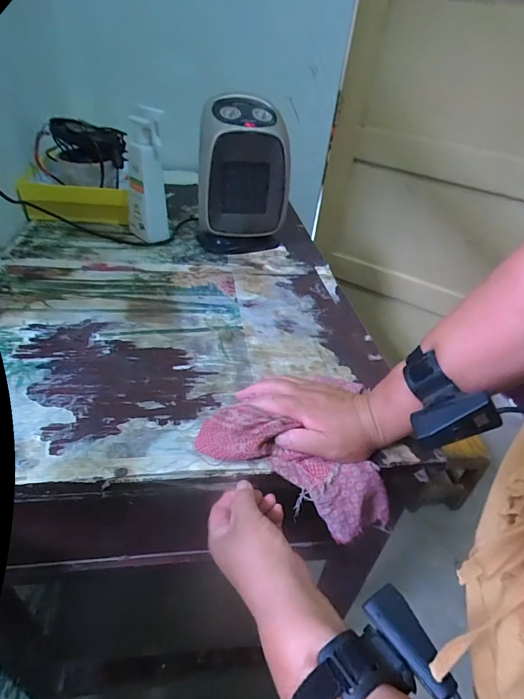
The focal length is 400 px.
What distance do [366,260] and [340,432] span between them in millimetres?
1455

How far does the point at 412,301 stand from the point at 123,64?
4.257ft

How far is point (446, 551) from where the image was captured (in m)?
1.30

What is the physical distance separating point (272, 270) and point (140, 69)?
2.231 feet

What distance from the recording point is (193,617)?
36.22 inches

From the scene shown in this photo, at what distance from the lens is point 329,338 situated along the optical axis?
0.61 meters

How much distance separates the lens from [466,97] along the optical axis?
1.36 meters

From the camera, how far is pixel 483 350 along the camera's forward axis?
347 mm

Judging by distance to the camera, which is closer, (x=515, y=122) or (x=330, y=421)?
(x=330, y=421)

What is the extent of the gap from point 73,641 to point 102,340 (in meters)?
0.73

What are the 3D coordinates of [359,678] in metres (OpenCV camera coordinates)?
(0.060, 0.205, 0.247)

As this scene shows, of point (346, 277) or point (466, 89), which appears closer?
point (466, 89)

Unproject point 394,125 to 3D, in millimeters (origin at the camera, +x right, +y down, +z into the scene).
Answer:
(489, -826, 1469)

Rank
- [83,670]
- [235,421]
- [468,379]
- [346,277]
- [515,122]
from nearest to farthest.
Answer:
[468,379]
[235,421]
[83,670]
[515,122]
[346,277]

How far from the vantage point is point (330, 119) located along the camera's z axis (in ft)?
4.62

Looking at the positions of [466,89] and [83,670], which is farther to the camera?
[466,89]

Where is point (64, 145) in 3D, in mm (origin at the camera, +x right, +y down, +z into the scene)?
(-456, -472, 921)

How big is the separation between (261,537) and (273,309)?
1.340ft

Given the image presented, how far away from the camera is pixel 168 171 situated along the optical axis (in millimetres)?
1373

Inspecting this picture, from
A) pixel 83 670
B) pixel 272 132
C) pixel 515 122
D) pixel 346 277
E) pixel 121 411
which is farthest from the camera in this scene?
pixel 346 277

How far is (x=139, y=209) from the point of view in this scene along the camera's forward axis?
0.84 m

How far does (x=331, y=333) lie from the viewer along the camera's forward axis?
0.62 metres

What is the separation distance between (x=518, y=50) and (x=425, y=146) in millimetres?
340
